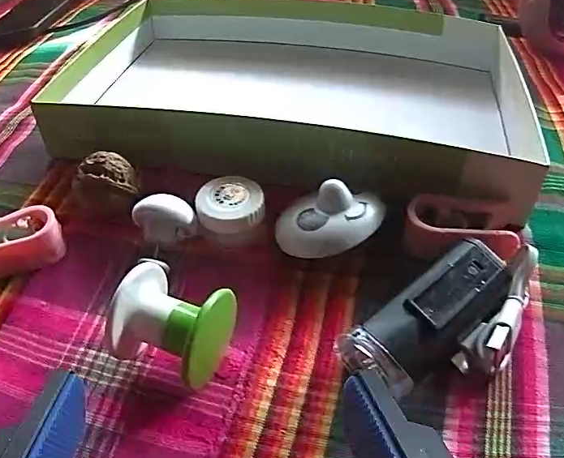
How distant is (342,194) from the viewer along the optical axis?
0.594 ft

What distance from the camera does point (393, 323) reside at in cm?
14.9

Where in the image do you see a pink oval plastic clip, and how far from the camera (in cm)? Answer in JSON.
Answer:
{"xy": [8, 245], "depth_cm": 17.8}

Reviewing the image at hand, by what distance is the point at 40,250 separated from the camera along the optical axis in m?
0.185

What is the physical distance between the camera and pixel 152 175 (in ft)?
0.755

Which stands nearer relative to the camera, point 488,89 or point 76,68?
point 76,68

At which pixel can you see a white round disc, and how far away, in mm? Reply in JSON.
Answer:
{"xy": [231, 206], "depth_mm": 188}

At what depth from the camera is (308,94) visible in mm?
278

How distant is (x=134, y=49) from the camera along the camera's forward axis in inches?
12.30

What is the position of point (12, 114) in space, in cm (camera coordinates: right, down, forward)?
(-17.1, -7.7, 28.3)

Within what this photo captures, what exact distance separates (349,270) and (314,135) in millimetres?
55

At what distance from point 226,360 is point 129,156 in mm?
117

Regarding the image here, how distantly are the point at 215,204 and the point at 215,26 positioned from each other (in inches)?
7.43

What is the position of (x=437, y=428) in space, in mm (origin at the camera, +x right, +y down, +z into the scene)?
(51, 62, 145)

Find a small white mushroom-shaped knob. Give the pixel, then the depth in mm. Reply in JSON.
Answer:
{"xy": [162, 216], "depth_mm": 185}

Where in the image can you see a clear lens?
(378, 361)

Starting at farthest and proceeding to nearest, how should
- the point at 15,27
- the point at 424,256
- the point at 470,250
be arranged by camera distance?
the point at 15,27, the point at 424,256, the point at 470,250

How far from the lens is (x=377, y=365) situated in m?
0.142

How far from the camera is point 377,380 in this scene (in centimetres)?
10.7

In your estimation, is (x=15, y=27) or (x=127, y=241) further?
(x=15, y=27)

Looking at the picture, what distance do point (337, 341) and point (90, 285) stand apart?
10.0 centimetres

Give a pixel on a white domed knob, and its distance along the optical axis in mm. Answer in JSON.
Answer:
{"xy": [329, 218], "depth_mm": 180}
